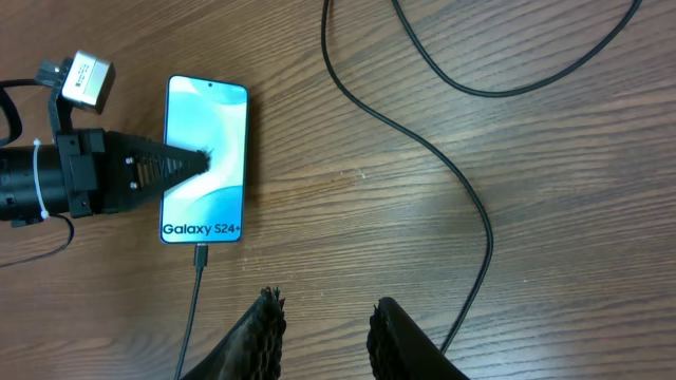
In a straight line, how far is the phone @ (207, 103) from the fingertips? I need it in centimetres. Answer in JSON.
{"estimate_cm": 29.3}

